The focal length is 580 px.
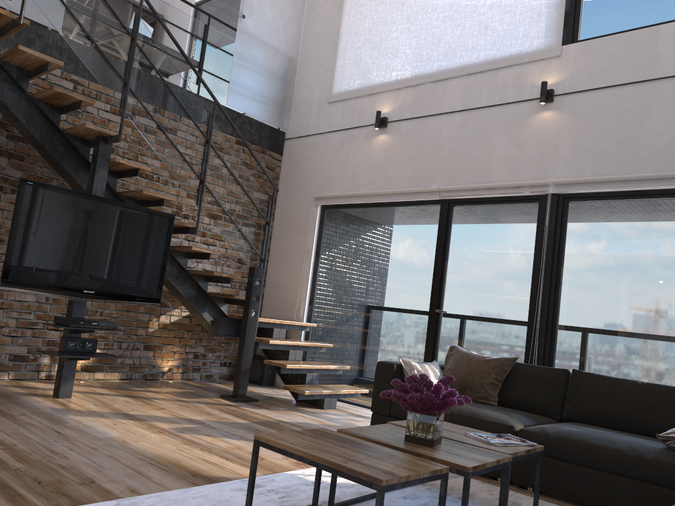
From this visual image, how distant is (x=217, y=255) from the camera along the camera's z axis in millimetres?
6322

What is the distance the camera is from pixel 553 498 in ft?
10.6

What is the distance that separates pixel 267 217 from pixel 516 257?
90.4 inches

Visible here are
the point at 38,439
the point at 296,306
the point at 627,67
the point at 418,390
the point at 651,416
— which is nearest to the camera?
the point at 418,390

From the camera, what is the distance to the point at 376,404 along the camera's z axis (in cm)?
406

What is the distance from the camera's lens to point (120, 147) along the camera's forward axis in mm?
5459

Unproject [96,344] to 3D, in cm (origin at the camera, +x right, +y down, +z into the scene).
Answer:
(-181, 62, 439)

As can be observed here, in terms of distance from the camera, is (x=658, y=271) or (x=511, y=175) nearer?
(x=658, y=271)

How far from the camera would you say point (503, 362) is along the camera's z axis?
4178 mm

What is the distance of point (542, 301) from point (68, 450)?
138 inches

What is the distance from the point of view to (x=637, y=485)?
2.93 meters

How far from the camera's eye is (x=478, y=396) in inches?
162

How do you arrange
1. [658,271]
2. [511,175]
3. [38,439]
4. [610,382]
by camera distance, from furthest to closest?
[511,175] > [658,271] > [610,382] > [38,439]

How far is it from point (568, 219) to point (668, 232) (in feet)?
2.39

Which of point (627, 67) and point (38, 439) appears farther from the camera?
point (627, 67)

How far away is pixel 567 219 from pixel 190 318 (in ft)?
12.4

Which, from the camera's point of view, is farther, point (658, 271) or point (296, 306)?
point (296, 306)

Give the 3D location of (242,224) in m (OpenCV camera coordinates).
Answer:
(-0.87, -0.34, 5.33)

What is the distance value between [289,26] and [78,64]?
2676 millimetres

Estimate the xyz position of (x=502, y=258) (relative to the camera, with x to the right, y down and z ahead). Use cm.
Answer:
(142, -3, 501)

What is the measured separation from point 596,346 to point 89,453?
3.53 m

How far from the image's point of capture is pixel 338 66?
656 centimetres

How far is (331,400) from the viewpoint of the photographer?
17.6 feet
